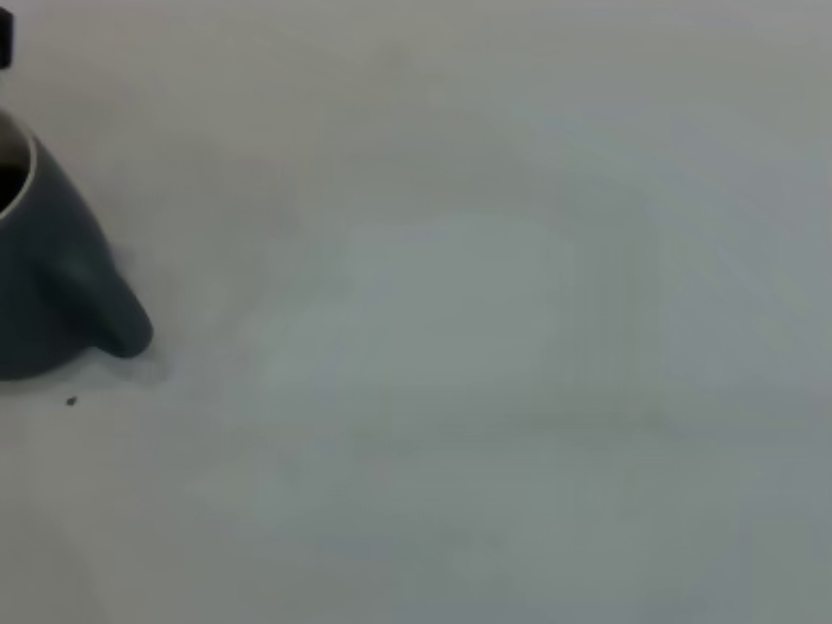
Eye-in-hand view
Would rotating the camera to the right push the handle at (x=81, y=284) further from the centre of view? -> Yes.
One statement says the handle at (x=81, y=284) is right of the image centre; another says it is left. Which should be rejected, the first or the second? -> The first.
